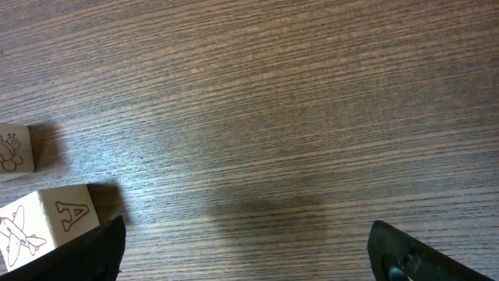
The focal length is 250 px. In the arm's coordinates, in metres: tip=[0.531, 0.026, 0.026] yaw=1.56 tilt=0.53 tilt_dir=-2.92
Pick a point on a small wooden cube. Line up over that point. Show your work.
Small wooden cube: pixel (16, 153)
Going straight down, the gripper lands at: (256, 214)
Error right in the image ~ -0.137 m
Error up in the image ~ 0.031 m
Image right, in the arm's axes = (cos(yaw), sin(yaw)) = (cos(1.56), sin(1.56)) = (0.011, 1.000)
Image up, in the arm's axes = (-sin(yaw), cos(yaw)) = (-1.000, 0.011)
Move = error right * image right + error up * image up = -0.137 * (0.011, 1.000) + 0.031 * (-1.000, 0.011) = (-0.033, -0.137) m
Goal = tip + move = (0.531, 0.026) + (-0.033, -0.137) = (0.498, -0.111) m
Distance to move = sqrt((-0.033)**2 + (-0.137)**2) = 0.141 m
Lined up already (within 0.02 m)? 0.141 >= 0.02, so no
